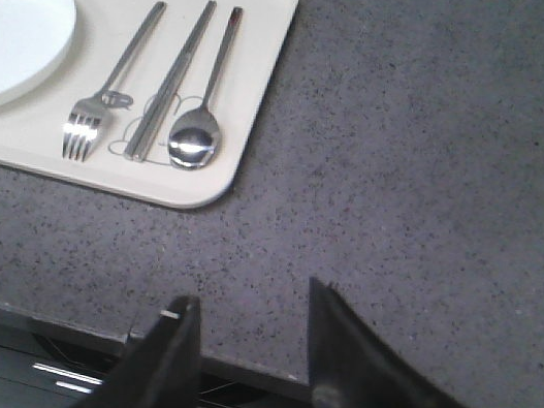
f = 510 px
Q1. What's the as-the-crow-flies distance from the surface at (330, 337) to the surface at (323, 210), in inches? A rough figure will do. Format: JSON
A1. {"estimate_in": 10}

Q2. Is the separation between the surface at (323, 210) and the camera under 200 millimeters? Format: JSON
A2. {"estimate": false}

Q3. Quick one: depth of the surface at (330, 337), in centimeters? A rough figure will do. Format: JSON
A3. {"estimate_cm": 9}

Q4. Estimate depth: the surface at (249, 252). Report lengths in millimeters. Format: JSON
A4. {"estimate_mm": 328}

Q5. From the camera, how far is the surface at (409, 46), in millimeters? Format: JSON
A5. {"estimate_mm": 444}

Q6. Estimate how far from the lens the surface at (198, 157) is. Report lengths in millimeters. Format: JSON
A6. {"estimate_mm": 363}

